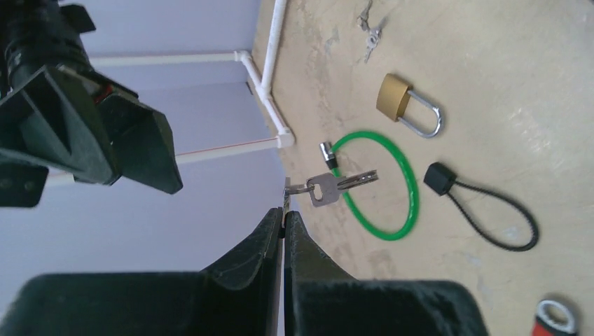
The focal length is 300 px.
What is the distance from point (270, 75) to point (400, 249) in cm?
55.9

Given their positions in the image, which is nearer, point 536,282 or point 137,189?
point 536,282

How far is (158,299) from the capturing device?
0.105 ft

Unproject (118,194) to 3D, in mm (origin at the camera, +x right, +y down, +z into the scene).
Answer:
(-476, 61, 774)

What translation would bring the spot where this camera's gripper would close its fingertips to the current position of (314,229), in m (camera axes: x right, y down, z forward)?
(0.042, 0.129, 0.642)

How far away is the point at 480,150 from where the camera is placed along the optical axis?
1.132 ft

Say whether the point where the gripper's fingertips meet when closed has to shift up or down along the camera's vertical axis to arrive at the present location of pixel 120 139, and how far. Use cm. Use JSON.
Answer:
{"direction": "up", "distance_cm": 5.1}

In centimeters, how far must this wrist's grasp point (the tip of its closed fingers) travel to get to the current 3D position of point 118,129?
19.4

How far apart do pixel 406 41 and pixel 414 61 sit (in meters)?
0.032

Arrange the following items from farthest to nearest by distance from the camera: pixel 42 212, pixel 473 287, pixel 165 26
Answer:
pixel 165 26
pixel 42 212
pixel 473 287

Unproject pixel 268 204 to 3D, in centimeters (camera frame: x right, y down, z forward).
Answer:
(-9.7, 9.8, 88.5)

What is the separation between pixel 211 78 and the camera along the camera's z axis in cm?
102.2

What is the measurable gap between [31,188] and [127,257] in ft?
1.673

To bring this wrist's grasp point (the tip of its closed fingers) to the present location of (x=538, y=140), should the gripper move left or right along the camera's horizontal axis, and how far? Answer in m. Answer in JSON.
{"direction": "right", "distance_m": 0.239}

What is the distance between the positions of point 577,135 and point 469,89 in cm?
11.3

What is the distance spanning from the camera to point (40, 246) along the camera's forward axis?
2.199ft

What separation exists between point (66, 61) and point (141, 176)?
10.8 centimetres

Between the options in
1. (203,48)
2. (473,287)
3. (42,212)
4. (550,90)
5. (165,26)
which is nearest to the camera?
(550,90)

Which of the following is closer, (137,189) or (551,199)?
(551,199)

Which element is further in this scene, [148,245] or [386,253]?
[148,245]

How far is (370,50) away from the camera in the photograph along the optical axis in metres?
0.470

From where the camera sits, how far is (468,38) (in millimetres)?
332

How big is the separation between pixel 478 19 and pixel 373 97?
19.0 cm

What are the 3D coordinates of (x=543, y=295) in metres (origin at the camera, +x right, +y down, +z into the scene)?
(0.255, 0.131, 0.314)

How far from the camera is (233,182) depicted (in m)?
0.887

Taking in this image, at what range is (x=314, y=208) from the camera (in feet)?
2.525

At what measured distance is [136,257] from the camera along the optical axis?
71.5 centimetres
